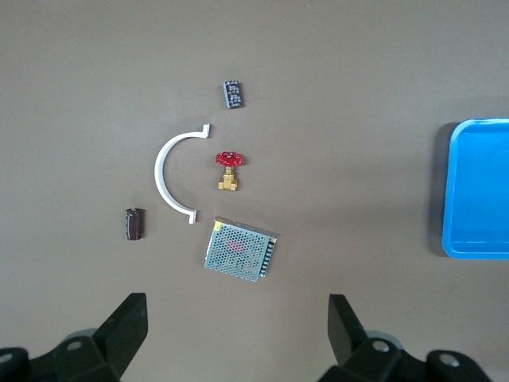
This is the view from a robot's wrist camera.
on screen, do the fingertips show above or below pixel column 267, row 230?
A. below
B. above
A
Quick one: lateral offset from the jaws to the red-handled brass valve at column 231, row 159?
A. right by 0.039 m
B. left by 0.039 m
B
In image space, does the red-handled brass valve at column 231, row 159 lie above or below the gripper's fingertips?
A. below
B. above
B
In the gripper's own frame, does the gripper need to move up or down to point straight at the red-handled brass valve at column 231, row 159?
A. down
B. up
B
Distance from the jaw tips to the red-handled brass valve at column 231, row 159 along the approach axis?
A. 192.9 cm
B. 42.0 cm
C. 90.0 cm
B
